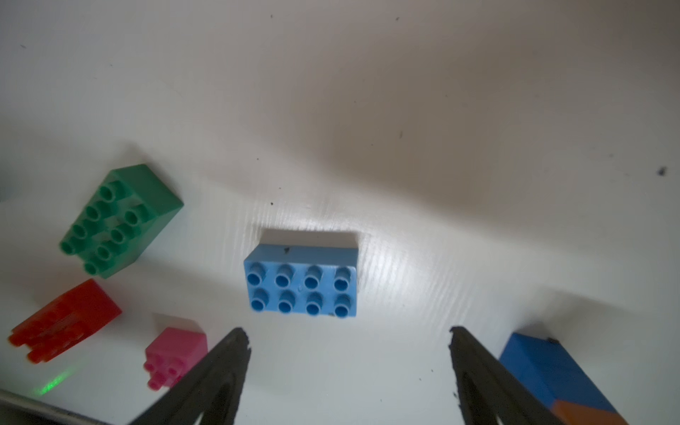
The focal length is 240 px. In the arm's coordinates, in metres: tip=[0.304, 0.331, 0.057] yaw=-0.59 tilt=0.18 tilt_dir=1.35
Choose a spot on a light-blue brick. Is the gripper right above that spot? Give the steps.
Light-blue brick: pixel (301, 285)
Spot straight below the gripper: (349, 288)
Offset right in the image ≈ -0.027 m
Offset up in the image ≈ 0.000 m
Image right, in the arm's axes = (cos(yaw), sin(yaw)) = (cos(-0.59), sin(-0.59)) = (0.831, -0.556)
Image up, in the arm's axes = (-sin(yaw), cos(yaw)) = (0.556, 0.831)
Move = offset right × image right + offset up × image up = -0.027 × (0.831, -0.556) + 0.000 × (0.556, 0.831) = (-0.022, 0.015) m
New position = tip + move = (0.304, 0.331) + (-0.022, 0.015) = (0.282, 0.346) m
Distance to move = √((-0.022)² + 0.015²) = 0.027 m
Lined up (within 0.02 m)? 0.027 ≥ 0.02, so no
